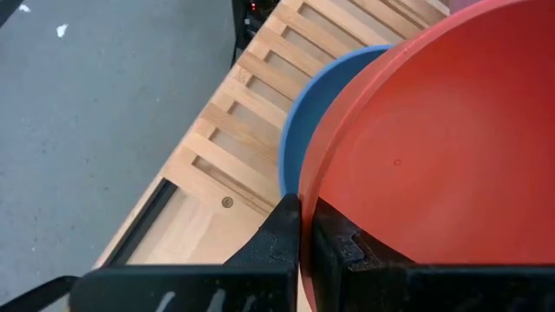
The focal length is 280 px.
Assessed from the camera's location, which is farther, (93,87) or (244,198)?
(93,87)

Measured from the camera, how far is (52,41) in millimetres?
1203

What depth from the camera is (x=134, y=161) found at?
120.7 centimetres

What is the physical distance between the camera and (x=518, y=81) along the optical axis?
126 mm

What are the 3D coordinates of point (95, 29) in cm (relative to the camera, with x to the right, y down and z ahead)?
(-81.0, -56.7, 122.2)

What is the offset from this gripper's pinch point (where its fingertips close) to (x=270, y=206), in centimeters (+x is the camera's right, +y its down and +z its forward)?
(-1.8, 2.0, 11.9)

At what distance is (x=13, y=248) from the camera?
3.748 feet

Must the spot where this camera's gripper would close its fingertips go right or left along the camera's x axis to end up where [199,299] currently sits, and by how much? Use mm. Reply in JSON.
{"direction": "left", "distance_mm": 20}

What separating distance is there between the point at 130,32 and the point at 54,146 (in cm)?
59.2

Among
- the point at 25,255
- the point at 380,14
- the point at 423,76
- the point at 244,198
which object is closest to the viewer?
the point at 423,76

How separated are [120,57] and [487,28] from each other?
1.419m

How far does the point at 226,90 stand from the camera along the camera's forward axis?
23.1 centimetres

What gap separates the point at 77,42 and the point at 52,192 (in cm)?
65.5

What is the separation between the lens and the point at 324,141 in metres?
0.091

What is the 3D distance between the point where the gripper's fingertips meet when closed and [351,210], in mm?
35

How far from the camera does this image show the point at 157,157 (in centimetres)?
121.6

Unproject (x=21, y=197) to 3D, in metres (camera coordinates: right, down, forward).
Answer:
(-1.075, 0.160, 1.155)

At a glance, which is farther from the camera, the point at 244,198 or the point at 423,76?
the point at 244,198

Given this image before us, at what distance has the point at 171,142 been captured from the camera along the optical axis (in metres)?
1.224

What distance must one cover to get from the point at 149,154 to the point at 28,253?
63.0 centimetres

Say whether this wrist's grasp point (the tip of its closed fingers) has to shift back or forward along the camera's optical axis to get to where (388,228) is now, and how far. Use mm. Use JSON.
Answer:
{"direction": "forward", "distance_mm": 34}

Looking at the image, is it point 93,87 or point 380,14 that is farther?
point 93,87

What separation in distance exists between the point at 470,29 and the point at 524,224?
0.106 metres

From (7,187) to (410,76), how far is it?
62.17 inches

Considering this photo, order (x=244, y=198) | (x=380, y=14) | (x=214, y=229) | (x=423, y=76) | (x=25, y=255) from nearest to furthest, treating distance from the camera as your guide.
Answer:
(x=423, y=76) < (x=244, y=198) < (x=380, y=14) < (x=214, y=229) < (x=25, y=255)

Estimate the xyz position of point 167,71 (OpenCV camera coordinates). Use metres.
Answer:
(-0.496, -0.387, 1.238)

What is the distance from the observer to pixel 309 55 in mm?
242
